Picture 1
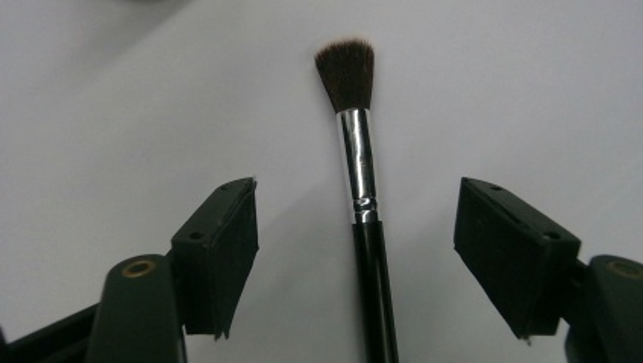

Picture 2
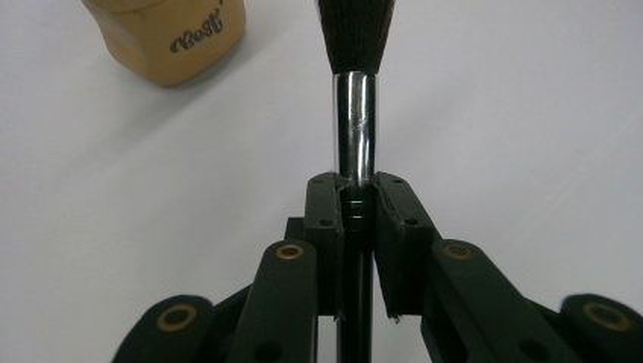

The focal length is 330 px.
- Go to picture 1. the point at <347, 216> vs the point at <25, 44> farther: the point at <25, 44>
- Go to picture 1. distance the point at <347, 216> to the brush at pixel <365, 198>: 1.2 cm
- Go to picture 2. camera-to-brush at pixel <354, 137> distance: 8.1 cm
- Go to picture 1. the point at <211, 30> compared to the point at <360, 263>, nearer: the point at <360, 263>
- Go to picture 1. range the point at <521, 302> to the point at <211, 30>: 15.9 cm
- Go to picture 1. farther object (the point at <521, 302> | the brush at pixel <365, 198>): the brush at pixel <365, 198>
